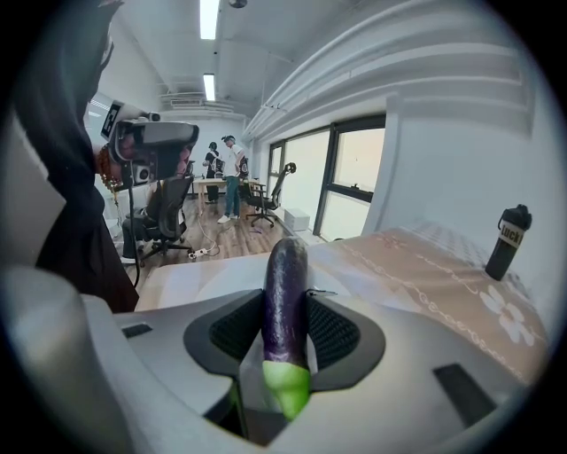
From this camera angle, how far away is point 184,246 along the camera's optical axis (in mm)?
1607

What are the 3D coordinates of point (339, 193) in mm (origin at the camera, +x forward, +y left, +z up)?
(1712, -729, 412)

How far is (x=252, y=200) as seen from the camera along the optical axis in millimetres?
2522

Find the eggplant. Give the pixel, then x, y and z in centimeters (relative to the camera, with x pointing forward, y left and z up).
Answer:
(285, 267), at (10.4, 0.0, -3.4)

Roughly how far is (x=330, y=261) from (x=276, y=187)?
2.364m

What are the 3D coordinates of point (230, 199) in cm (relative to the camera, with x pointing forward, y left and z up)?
(250.8, 108.4, 47.9)

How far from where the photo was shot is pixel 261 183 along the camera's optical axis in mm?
4107

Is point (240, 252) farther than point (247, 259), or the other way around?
point (240, 252)

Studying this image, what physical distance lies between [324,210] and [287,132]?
1.733 metres

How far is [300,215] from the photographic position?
2.264 metres

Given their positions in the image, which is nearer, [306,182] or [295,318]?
[295,318]

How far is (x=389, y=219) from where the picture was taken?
0.923 m

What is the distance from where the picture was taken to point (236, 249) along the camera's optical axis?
1.754 meters

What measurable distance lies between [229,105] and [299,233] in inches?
170.56

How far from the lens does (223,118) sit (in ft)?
11.157

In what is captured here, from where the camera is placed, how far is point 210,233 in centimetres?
204.4

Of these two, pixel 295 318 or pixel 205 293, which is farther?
pixel 205 293

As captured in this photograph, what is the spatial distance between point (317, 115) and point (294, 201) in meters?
1.713
